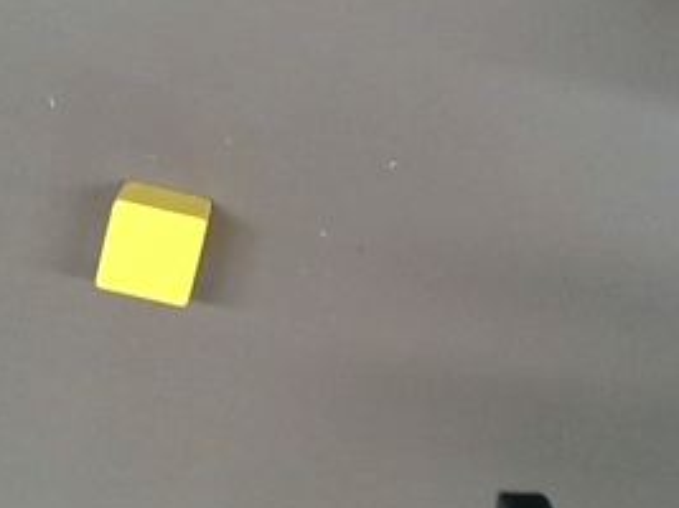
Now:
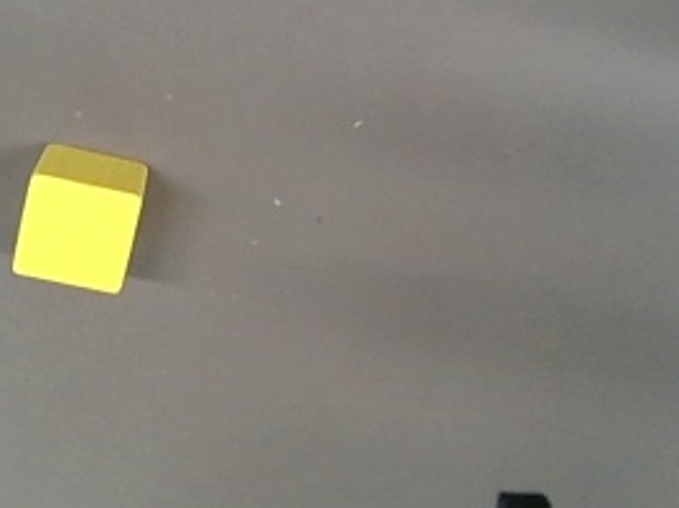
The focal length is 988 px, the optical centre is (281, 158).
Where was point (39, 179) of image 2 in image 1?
[120, 204]
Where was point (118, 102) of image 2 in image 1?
[186, 146]
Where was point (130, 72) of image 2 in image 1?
[198, 120]
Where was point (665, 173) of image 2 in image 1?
[666, 208]
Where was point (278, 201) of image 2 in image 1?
[324, 233]
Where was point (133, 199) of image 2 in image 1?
[199, 224]
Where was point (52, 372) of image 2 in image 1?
[123, 388]
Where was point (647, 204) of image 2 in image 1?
[651, 236]
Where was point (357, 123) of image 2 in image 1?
[392, 163]
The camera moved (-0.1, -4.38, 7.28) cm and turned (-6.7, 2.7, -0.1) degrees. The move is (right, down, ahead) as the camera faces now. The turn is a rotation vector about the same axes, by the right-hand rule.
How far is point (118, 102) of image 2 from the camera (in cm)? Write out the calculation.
Match in image 1: (186, 146)
Lens distortion: small
Corrected for the turn = (186, 146) rotated by (6.7, -2.7, 0.1) degrees = (138, 29)
Shift in y = 29 - 102 = -73 px
Pixels from centre = 29 - 158 = -129 px
Depth = (focal length * move down - pixels from centre * move ahead) / shift = (988 * (-4.38) - (-129) * 7.28) / (-73) = (-4327.44 - (-939.12)) / (-73) = -3388.32 / (-73) = 46.4 cm
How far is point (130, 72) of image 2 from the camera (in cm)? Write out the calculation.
Match in image 1: (198, 120)
Lens distortion: small
Corrected for the turn = (198, 120) rotated by (6.7, -2.7, 0.1) degrees = (150, 3)
Shift in y = 3 - 72 = -69 px
Pixels from centre = 3 - 158 = -155 px
Depth = (focal length * move down - pixels from centre * move ahead) / shift = (988 * (-4.38) - (-155) * 7.28) / (-69) = (-4327.44 - (-1128.4)) / (-69) = -3199.04 / (-69) = 46.4 cm
